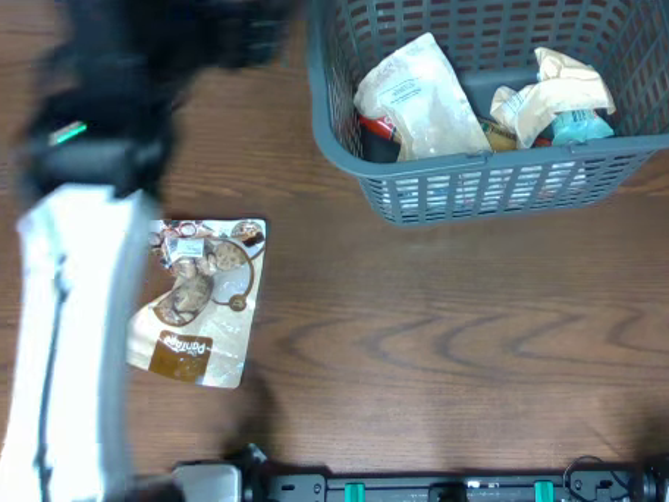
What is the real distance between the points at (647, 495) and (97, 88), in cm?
63.7
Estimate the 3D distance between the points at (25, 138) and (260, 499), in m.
0.466
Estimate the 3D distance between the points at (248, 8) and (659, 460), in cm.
60.0
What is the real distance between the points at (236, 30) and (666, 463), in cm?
59.8
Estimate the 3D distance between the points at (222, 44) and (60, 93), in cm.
14.4
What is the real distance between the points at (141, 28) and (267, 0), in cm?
13.5
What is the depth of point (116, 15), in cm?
41.4
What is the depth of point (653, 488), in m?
0.702
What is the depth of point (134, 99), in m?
0.454
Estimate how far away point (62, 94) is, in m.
0.450
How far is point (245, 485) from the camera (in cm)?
69.4
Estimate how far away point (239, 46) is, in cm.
55.4
